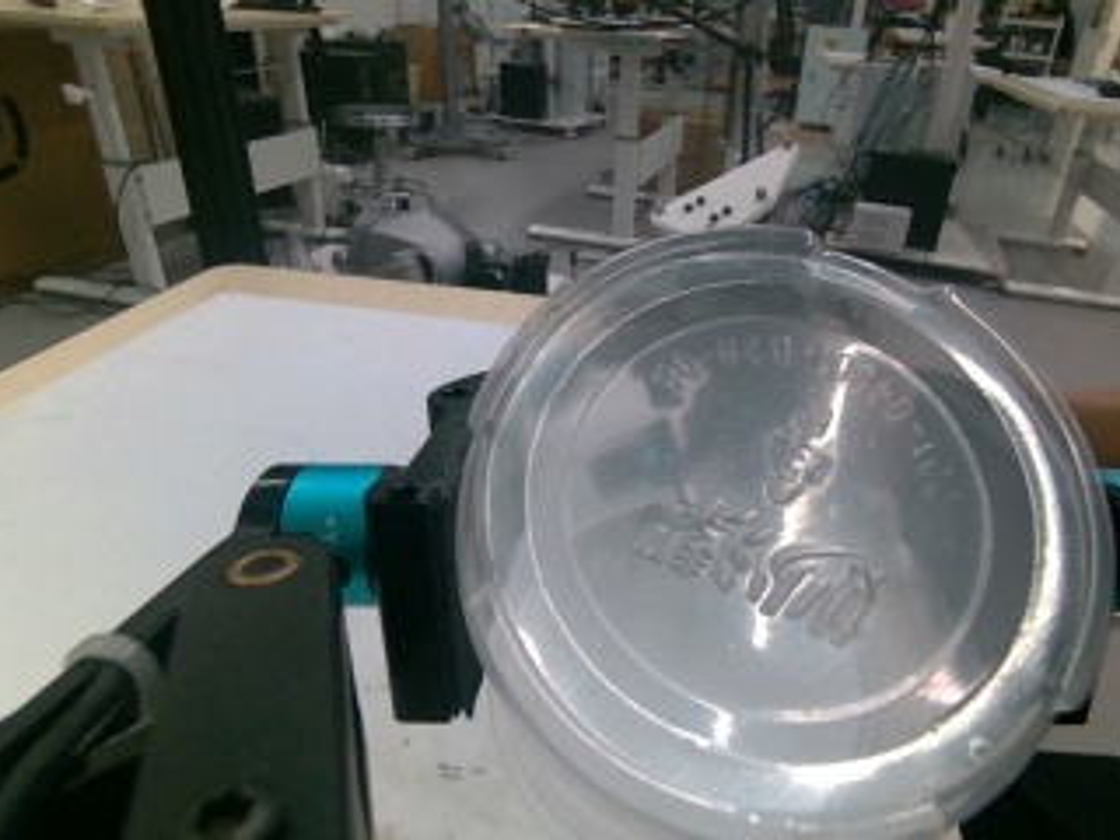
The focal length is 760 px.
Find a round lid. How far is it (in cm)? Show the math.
Location: (785, 537)
Endpoints: (460, 532), (1107, 532)
Apparent span = 1107 − 460 = 647 px
Real span ≈ 7.1 cm
Distance = focal length × real span / apparent span = 760 × 7.1 / 647 = 8.3 cm
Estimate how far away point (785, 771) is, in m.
0.08
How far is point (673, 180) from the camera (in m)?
3.40
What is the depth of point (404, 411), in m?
0.47
